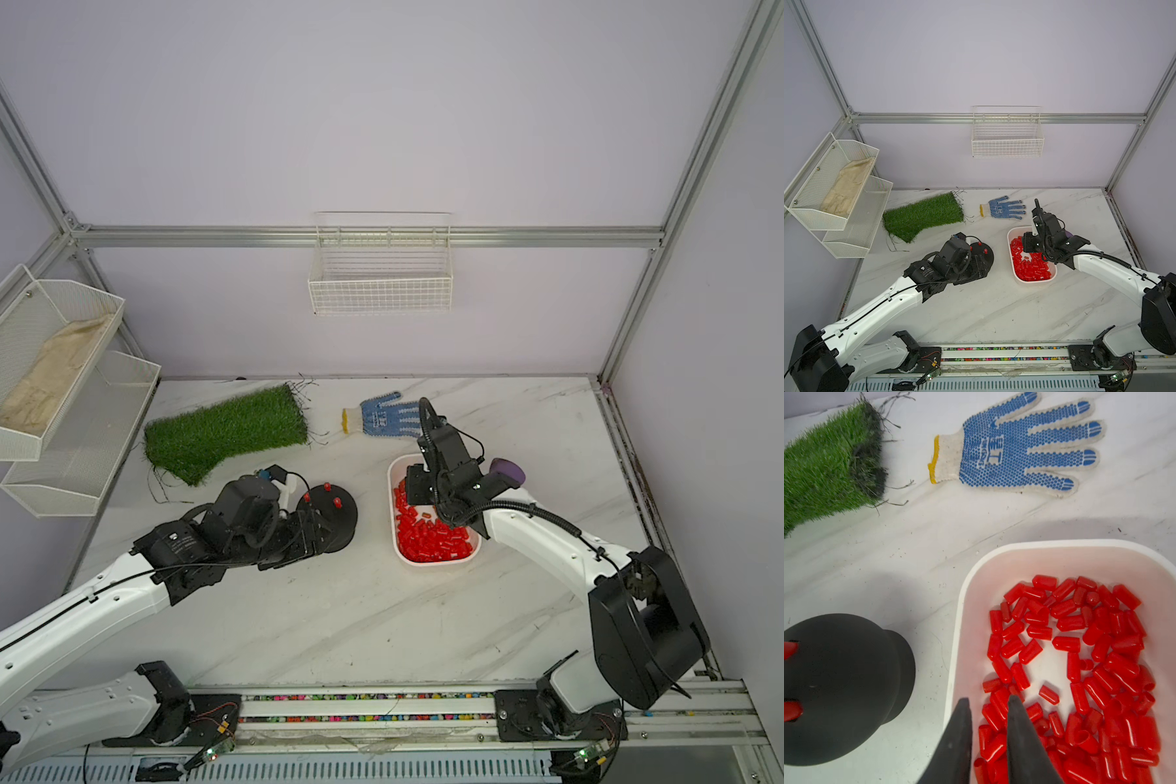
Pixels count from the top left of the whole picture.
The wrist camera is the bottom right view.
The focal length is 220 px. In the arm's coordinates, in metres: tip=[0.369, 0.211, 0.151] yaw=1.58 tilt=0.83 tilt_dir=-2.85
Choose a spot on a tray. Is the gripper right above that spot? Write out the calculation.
Tray: at (956, 636)
Where the gripper would land: (1024, 685)
Error right in the image ~ -0.046 m
Error up in the image ~ 0.035 m
Image right, in the arm's axes = (cos(yaw), sin(yaw)) = (cos(1.58), sin(1.58)) = (-0.009, 1.000)
Image up, in the arm's axes = (-sin(yaw), cos(yaw)) = (-1.000, -0.009)
Move = error right * image right + error up * image up = -0.046 * (-0.009, 1.000) + 0.035 * (-1.000, -0.009) = (-0.035, -0.046) m
Target = tip + move = (0.369, 0.211) + (-0.035, -0.046) = (0.334, 0.165) m
Distance to move = sqrt((-0.035)**2 + (-0.046)**2) = 0.058 m
Lined up (within 0.02 m)? 0.058 >= 0.02, so no
